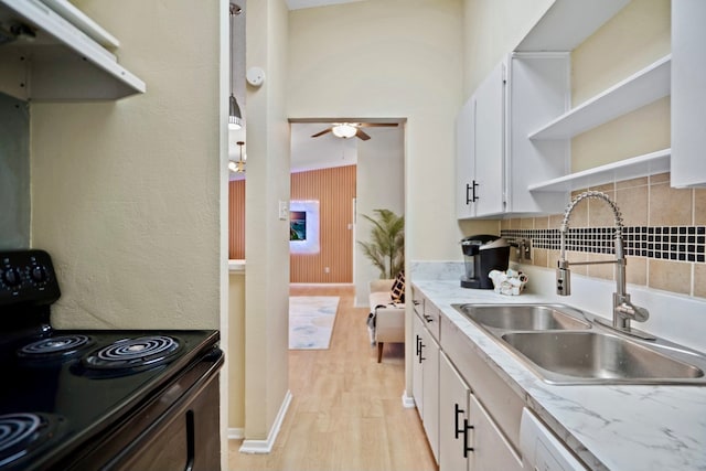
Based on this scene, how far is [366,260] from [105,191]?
202 inches

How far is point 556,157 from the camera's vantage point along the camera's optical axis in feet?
5.71

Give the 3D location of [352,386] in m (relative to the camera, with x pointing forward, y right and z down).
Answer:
(2.82, 0.00, 1.24)

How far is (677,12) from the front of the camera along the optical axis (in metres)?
0.81

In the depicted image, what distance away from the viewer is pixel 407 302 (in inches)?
104

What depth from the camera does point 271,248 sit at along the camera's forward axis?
2.09 m

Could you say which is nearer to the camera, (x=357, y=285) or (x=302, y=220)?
(x=357, y=285)

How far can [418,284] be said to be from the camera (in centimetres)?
236

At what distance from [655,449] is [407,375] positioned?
2095 millimetres

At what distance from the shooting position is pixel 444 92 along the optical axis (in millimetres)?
2531

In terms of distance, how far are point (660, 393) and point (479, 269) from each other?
1.42m

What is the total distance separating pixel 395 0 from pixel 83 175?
2434 mm

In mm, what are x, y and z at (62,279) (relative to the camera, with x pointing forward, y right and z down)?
(1061, -898, 136)

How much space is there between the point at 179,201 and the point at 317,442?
171 cm

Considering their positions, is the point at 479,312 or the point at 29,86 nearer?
the point at 29,86

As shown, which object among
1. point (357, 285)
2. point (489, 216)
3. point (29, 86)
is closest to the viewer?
point (29, 86)

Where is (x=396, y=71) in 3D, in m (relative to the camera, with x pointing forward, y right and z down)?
(2.54, 0.32, -1.21)

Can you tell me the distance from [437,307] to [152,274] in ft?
3.97

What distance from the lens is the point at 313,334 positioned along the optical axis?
4.32 m

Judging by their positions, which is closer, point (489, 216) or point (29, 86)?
point (29, 86)

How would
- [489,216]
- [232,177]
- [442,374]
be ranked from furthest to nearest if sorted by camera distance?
[232,177] > [489,216] > [442,374]

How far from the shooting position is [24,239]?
1040 millimetres

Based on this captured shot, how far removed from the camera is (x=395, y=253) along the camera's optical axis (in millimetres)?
5891
